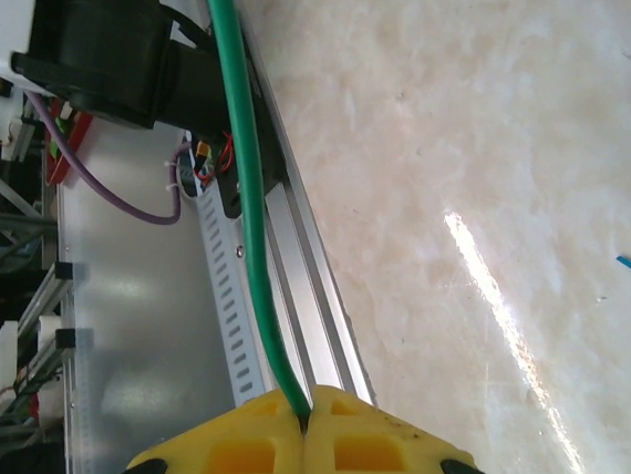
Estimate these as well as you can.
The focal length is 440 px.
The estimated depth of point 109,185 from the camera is 604 mm.
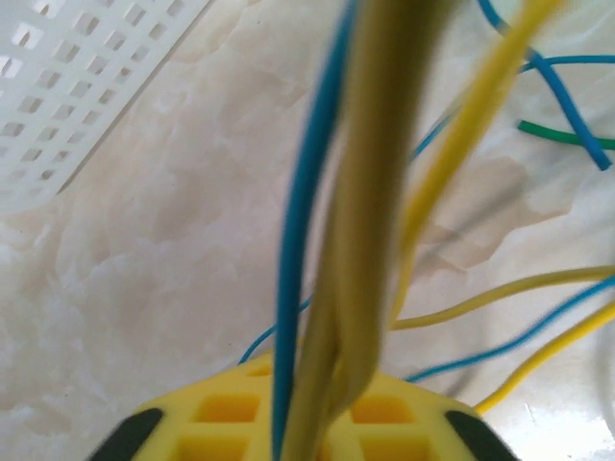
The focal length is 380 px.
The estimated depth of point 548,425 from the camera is 112 mm.
